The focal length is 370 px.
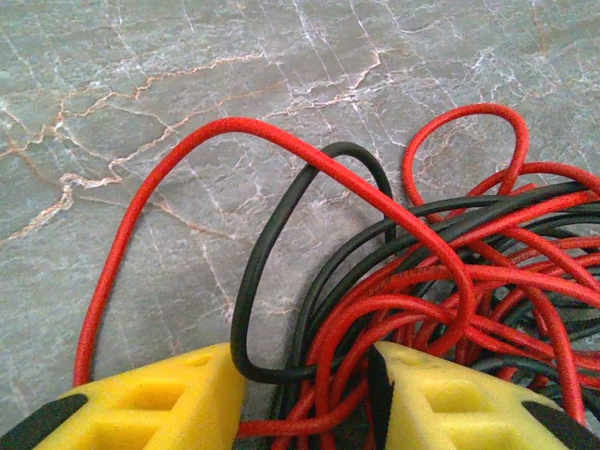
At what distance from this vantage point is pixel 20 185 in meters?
0.092

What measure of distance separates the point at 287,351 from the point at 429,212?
5.4cm

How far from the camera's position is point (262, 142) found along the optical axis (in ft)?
0.362

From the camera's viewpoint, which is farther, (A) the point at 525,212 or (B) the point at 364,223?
(B) the point at 364,223

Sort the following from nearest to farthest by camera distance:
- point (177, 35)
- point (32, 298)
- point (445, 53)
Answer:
1. point (32, 298)
2. point (177, 35)
3. point (445, 53)

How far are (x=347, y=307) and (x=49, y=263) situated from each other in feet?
0.245

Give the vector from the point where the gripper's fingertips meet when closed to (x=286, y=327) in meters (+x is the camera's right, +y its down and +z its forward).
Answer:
(-0.004, -0.007, 0.006)

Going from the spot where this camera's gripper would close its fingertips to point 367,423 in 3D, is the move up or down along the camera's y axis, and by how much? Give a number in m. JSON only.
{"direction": "down", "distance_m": 0.018}

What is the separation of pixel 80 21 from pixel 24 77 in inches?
0.91

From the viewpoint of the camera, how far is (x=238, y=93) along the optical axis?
0.368 ft

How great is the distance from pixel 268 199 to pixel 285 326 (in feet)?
0.118

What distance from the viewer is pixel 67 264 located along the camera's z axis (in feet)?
0.296

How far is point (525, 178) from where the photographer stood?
0.132 metres

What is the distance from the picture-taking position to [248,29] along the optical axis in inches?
4.65

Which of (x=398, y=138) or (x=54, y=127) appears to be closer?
(x=54, y=127)

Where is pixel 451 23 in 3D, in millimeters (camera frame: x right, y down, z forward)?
(60, -78, 141)

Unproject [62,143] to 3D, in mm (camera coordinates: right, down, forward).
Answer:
(-61, -22, 96)

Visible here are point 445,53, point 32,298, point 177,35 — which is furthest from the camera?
point 445,53

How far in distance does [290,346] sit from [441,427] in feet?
0.162

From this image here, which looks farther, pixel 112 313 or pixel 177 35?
pixel 177 35

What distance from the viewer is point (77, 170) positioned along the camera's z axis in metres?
0.096

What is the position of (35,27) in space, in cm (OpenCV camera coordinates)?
(-7.2, -5.5, 10.1)

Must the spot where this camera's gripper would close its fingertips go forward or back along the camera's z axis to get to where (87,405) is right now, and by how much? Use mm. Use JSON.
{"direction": "back", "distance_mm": 30}

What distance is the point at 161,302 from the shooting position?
0.308ft

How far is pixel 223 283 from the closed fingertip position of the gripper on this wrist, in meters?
0.029

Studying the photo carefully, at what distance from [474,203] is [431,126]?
0.037 meters

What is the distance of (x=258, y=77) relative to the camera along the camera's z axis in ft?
0.378
